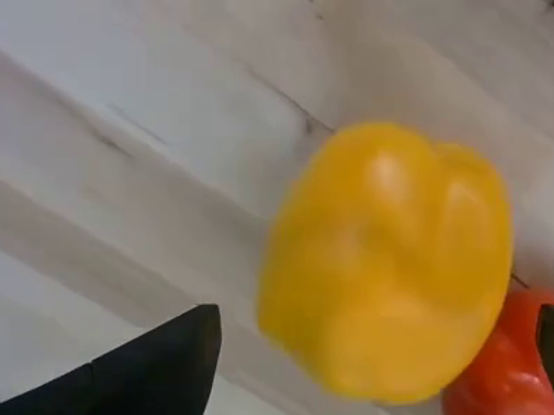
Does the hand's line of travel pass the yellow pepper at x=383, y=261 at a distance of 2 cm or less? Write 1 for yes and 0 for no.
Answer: 1
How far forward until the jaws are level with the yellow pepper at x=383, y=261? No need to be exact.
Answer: Something like 2 cm.
